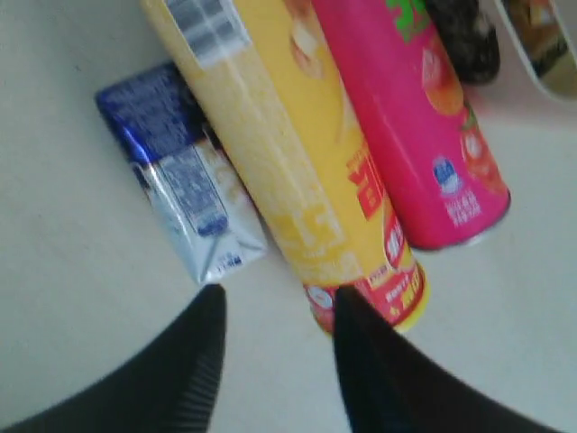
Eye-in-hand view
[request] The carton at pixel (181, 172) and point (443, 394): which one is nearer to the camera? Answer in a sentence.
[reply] Checking the carton at pixel (181, 172) against point (443, 394), the one with less depth is point (443, 394).
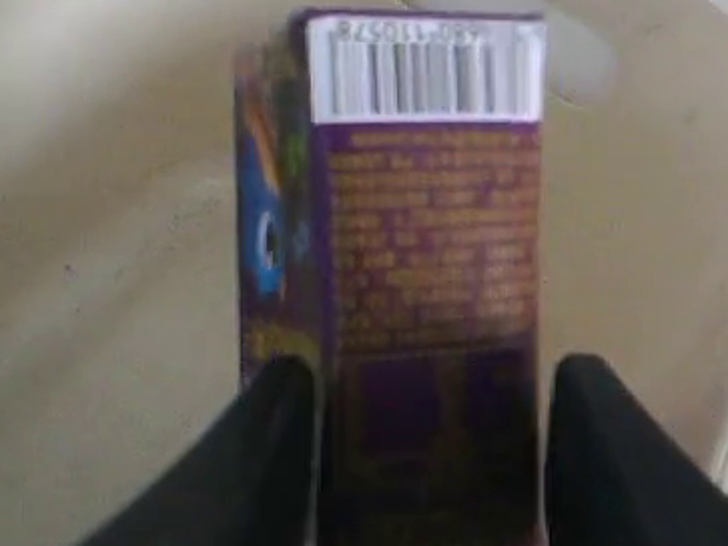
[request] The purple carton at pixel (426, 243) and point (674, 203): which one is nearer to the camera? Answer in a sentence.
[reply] Checking the purple carton at pixel (426, 243) against point (674, 203), the one with less depth is the purple carton at pixel (426, 243).
